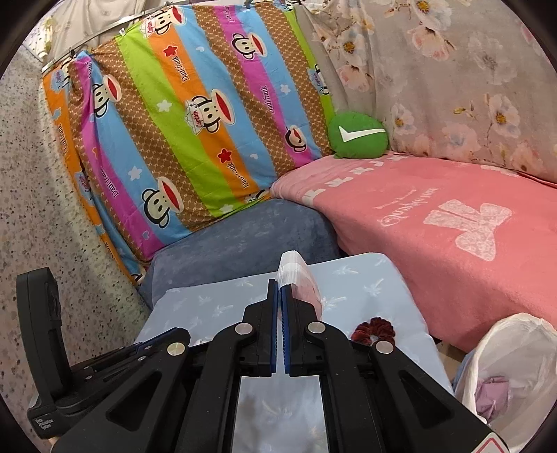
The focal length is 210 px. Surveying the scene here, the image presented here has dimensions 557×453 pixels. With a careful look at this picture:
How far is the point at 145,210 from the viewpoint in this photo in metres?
0.82

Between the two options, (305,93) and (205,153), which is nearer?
(205,153)

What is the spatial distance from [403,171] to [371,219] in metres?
0.41

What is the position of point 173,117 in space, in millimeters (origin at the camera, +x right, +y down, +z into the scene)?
(-456, -503, 747)

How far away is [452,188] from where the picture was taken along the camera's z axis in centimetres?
53.4

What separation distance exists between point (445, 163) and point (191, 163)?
1143 millimetres

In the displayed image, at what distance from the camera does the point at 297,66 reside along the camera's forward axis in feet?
3.01

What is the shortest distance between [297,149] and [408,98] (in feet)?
2.18

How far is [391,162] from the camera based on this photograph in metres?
0.90

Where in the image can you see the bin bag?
[512, 362]

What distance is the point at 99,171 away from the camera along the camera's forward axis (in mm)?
637

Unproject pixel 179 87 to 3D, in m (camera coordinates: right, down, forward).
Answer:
(-0.439, -0.637, 0.703)

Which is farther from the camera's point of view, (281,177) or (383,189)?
(281,177)

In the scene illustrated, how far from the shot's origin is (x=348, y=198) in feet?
2.26

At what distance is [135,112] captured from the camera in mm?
653

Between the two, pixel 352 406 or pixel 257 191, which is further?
pixel 257 191

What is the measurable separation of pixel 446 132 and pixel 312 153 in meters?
0.75

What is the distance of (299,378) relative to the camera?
0.28 metres
